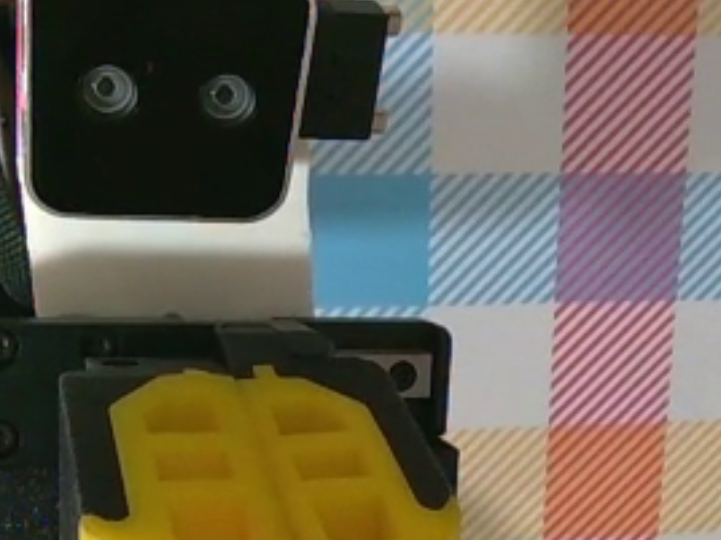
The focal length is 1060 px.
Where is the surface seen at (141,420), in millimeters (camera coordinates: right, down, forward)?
(-30, 21, 144)

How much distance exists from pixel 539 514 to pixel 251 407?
24.66 inches

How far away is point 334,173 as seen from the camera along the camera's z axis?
68.6 centimetres

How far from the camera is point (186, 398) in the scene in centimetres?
15.2

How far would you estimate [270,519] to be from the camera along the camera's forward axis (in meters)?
0.13

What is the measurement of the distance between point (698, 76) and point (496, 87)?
0.445 ft

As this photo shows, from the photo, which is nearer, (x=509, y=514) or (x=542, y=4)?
(x=542, y=4)

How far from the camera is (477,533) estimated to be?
74.0 cm

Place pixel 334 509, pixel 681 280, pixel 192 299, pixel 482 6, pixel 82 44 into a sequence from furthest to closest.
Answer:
pixel 681 280
pixel 482 6
pixel 192 299
pixel 82 44
pixel 334 509

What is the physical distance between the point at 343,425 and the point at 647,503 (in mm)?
652

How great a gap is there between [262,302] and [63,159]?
0.04 metres

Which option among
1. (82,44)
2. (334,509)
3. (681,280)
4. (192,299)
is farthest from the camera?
(681,280)

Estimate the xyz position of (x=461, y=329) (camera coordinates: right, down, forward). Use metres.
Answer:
(0.068, 0.041, 0.714)

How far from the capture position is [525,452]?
734 millimetres

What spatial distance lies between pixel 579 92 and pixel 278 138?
555 millimetres

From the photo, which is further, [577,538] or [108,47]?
[577,538]

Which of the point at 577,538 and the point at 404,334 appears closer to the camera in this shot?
the point at 404,334

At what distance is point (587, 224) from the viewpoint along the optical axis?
2.343 ft

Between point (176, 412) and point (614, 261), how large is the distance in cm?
60.5

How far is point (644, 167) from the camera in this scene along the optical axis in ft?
2.34

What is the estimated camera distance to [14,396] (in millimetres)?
168

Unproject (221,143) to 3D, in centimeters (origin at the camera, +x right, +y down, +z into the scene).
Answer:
(-2.2, -2.0, 17.3)

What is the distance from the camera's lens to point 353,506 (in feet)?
0.45
